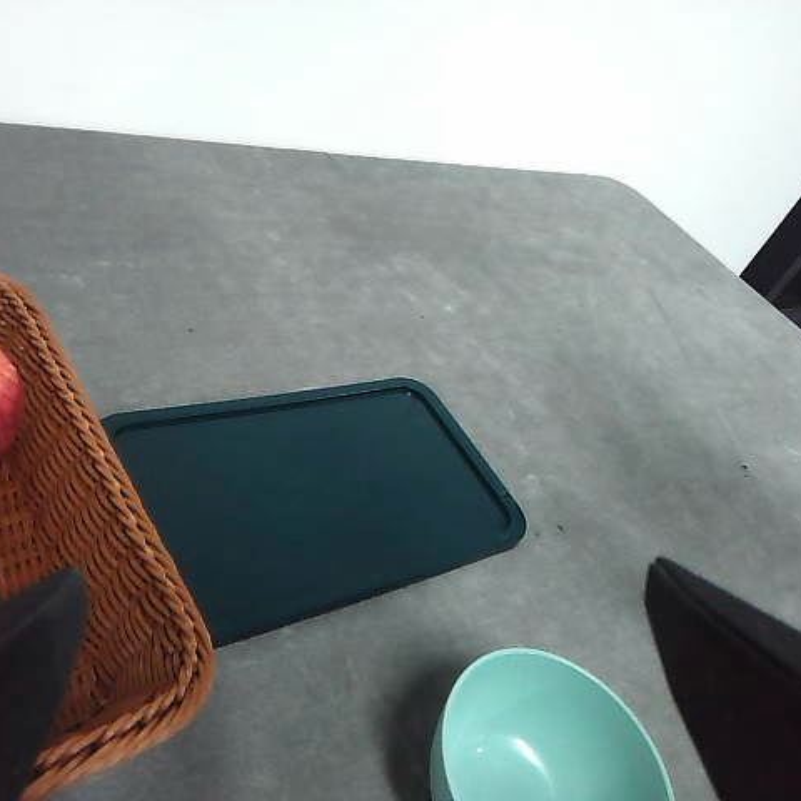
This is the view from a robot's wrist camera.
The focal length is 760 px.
To get my fingers lined up with the basket at pixel <59, 504>, which way and how far do I move sideways?
Answer:
left: 159 millimeters
wrist view, fingers at the teal bowl at pixel <533, 730>, up or down?
Answer:
down
Am I to the right of the teal bowl at pixel <533, 730>, meaning I should slide left?
Answer:
no
Left/right offset of the dark tray at pixel <299, 504> with respect to the end effector?
Answer:
left: 46 millimeters
Is the teal bowl at pixel <533, 730> still farther away than 300 millimeters along the line the tool tip is pointing?
Answer:
no
After going 100 millimeters forward, am I still short of the basket at pixel <59, 504>?
Answer:
yes
Would moving the gripper 180 millimeters in its pointing direction leave it still before the dark tray at pixel <299, 504>?
Answer:
yes
